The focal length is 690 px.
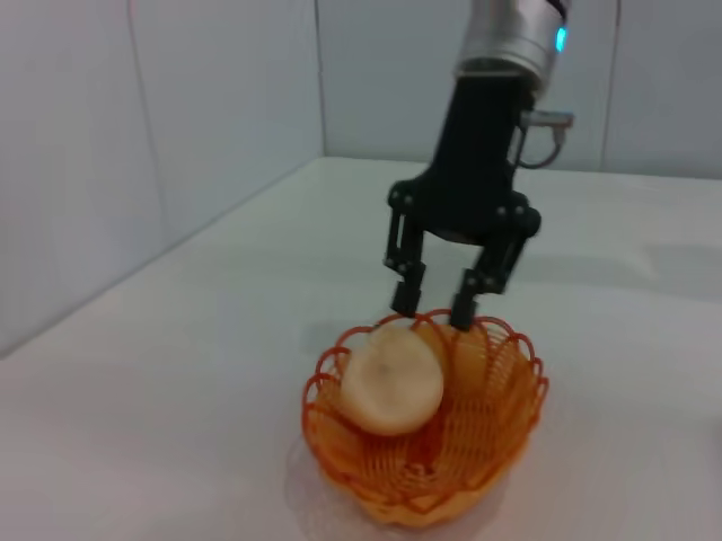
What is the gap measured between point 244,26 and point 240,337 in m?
0.404

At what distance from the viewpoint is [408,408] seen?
38.0 centimetres

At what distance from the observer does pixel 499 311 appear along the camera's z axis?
0.559 metres

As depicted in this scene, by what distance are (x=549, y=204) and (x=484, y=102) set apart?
43.3 centimetres

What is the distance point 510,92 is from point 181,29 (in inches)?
15.80

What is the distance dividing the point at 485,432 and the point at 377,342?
0.260 ft

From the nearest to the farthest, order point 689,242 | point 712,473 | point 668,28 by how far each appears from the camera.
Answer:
point 712,473 < point 689,242 < point 668,28

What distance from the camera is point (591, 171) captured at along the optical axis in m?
0.902

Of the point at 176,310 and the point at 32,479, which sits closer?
the point at 32,479

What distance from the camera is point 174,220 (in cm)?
69.5

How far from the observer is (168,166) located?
675 millimetres

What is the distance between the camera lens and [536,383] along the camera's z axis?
0.374 metres

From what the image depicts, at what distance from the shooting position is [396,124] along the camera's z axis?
95.2 centimetres

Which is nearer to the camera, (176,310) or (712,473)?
(712,473)

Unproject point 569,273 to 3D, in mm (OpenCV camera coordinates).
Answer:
(194, 0, 622)

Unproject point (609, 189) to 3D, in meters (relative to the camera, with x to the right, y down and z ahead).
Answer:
(0.308, -0.101, 0.833)

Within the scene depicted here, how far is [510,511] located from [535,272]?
0.305m

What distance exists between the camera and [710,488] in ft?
1.220

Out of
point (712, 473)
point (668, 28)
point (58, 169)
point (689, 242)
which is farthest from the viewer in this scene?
point (668, 28)

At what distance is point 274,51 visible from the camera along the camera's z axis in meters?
0.838

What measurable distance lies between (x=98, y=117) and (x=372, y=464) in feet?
1.262

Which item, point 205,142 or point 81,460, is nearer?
point 81,460

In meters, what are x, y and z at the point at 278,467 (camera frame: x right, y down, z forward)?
(-0.043, 0.112, 0.397)
